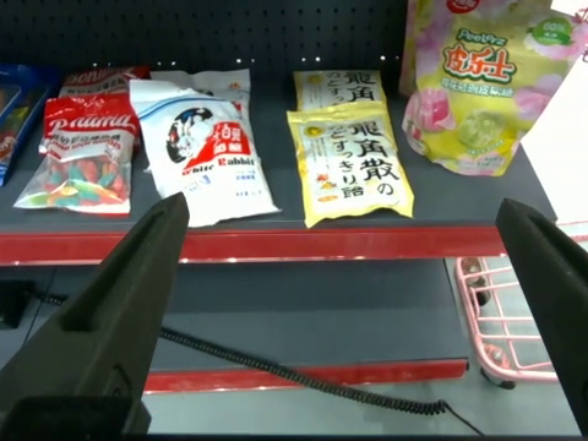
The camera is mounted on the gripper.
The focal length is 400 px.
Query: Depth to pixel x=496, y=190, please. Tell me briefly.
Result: Somewhere near 47.9 cm.
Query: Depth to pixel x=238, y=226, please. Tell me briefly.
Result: Somewhere near 44.2 cm.
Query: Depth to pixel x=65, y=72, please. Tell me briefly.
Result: Somewhere near 62.2 cm.
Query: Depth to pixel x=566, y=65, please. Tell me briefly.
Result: Somewhere near 36.6 cm.
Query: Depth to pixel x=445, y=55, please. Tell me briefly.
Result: Somewhere near 43.2 cm.
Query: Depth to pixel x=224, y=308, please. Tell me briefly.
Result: Somewhere near 80.5 cm.
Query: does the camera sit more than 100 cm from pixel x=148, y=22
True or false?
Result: False
